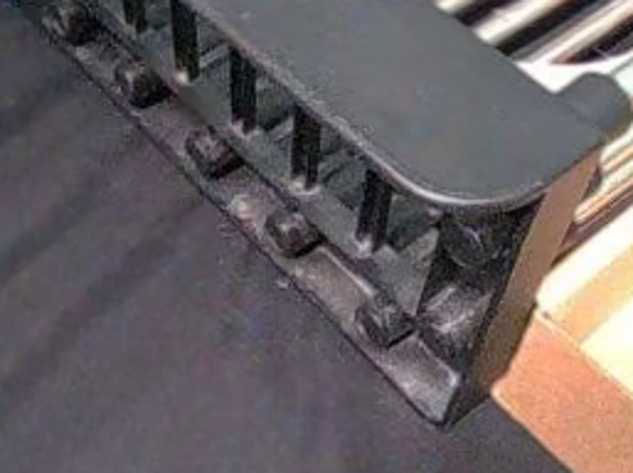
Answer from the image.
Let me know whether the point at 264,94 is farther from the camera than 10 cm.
yes
